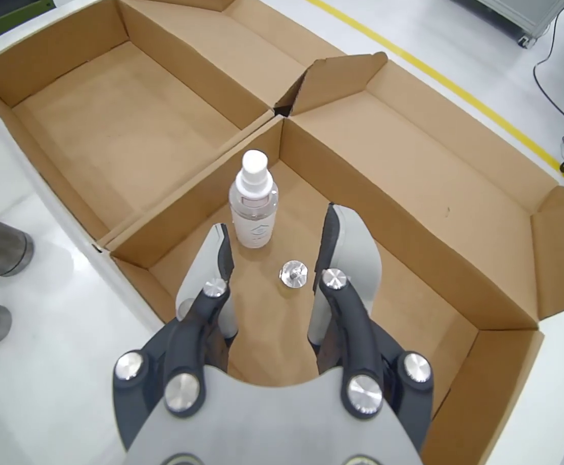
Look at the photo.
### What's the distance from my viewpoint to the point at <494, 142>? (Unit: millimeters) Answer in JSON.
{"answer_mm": 323}

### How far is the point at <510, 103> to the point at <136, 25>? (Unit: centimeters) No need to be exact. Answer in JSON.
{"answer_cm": 192}

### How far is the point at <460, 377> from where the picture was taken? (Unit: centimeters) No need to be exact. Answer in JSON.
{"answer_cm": 24}

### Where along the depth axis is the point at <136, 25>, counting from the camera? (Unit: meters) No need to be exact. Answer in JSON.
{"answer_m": 0.31}

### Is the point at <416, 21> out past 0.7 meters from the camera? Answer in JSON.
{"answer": true}

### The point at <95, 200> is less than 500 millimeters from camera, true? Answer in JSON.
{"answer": true}

